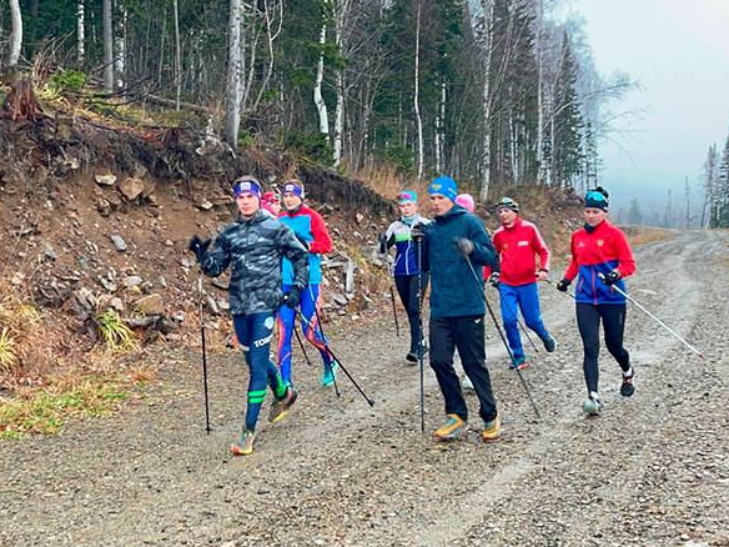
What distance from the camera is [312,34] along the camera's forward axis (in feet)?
67.9

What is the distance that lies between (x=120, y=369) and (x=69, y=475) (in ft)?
10.6

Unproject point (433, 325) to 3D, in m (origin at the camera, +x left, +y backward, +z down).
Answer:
(-0.60, -5.73, 0.45)

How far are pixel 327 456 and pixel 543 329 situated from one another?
430 cm

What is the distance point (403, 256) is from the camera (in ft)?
27.4

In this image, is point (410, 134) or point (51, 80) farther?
point (410, 134)

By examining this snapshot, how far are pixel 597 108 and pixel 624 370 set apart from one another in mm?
52302

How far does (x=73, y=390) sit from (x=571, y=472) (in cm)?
525

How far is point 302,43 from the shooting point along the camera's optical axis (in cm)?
1817

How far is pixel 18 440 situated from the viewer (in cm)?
584

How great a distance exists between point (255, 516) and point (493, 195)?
27.0 m

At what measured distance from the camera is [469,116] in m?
32.1

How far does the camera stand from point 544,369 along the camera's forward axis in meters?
8.27

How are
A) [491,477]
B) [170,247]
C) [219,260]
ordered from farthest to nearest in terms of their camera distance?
[170,247] → [219,260] → [491,477]

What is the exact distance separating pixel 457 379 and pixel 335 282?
25.3 feet

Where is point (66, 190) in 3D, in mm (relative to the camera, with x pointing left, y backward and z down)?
(4670, -10439, -1302)

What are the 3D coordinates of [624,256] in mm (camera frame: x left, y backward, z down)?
(-2499, -6293, -161)

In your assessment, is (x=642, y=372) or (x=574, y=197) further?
(x=574, y=197)

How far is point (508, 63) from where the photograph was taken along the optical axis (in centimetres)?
2865

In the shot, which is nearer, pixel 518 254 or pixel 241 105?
pixel 518 254

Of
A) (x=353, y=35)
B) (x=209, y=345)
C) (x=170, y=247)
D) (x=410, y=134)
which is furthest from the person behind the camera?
(x=410, y=134)

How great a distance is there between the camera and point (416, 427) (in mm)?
6069

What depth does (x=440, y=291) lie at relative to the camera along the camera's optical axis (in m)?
5.65
